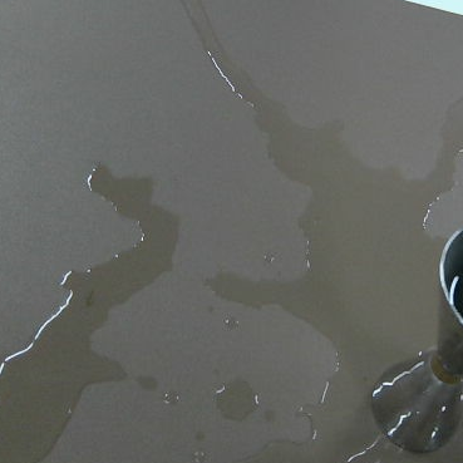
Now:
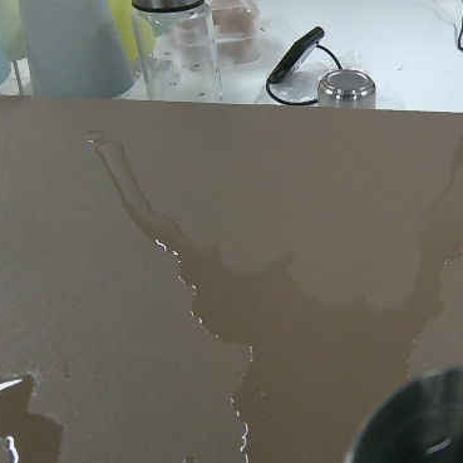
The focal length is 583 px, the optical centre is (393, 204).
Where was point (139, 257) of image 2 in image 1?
[223, 100]
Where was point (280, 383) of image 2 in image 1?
[332, 217]
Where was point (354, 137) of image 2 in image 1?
[398, 27]
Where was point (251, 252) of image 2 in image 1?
[311, 114]
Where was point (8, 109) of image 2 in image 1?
out of view
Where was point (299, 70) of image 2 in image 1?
out of view
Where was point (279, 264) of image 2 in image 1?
[332, 127]
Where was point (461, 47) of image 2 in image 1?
out of view
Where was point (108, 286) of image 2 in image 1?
[200, 120]
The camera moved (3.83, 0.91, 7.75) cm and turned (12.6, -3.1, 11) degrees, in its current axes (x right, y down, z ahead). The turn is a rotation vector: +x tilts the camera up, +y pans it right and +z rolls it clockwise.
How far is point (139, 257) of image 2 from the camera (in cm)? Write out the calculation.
In image 1: (223, 100)
Lens distortion: small
With the camera's turn undone = (223, 100) rotated by (-12.6, 3.1, -11) degrees = (254, 260)
Disparity in x = 254 − 139 = 115 px
Pixels from centre = 254 − 393 = -139 px
Depth = (focal length × move right − pixels from centre × move ahead) / disparity = (583 × 3.83 − (-139) × 7.75) / 115 = (2232.89 − (-1077.25)) / 115 = 3310.14 / 115 = 28.8 cm
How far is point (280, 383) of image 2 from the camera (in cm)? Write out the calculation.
In image 1: (332, 217)
Lens distortion: small
With the camera's turn undone = (332, 217) rotated by (-12.6, 3.1, -11) degrees = (378, 356)
Disparity in x = 378 − 280 = 98 px
Pixels from centre = 378 − 393 = -15 px
Depth = (focal length × move right − pixels from centre × move ahead) / disparity = (583 × 3.83 − (-15) × 7.75) / 98 = (2232.89 − (-116.25)) / 98 = 2349.14 / 98 = 24.0 cm
